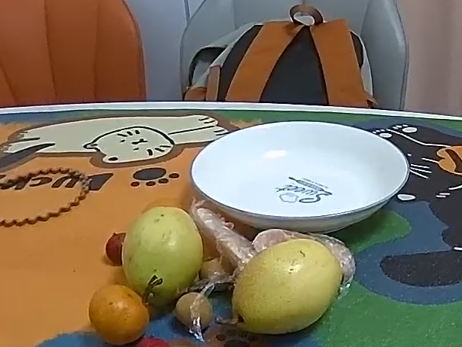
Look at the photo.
Q: Which way, closer to the camera or farther from it, must the yellow pear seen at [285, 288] be carried to arrive at the white plate seen at [306, 176]? Format: JSON
A: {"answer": "farther"}
Q: Which direction on screen, down or up, brings the yellow pear to the white plate seen at [306, 176]? Format: JSON
A: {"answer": "up"}
Q: With an aperture of 10 cm, is the gripper too narrow for the yellow pear? Format: JSON
A: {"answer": false}
Q: Tell me: right or left, which way does the white plate seen at [306, 176] have to move to be centred across the width of the photo? Format: JSON
A: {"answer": "left"}
